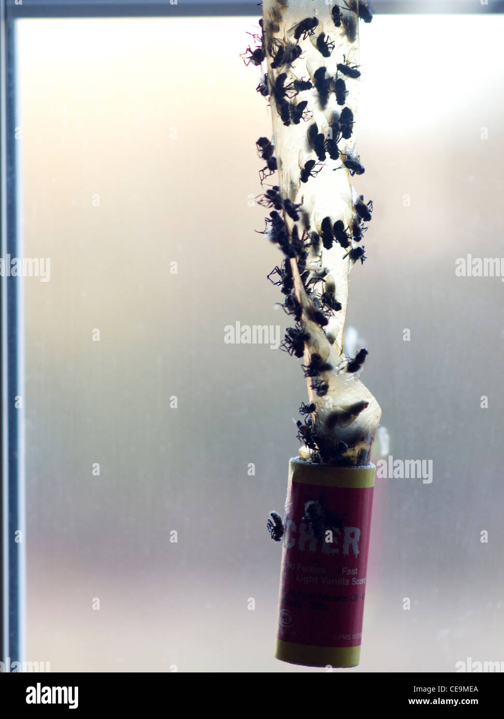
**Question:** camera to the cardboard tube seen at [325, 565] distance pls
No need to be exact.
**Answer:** About 22 centimeters.

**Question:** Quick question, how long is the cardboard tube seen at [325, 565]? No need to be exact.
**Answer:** It's about 6 centimeters long.

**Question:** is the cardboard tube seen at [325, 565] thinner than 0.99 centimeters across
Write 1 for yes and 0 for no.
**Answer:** 0

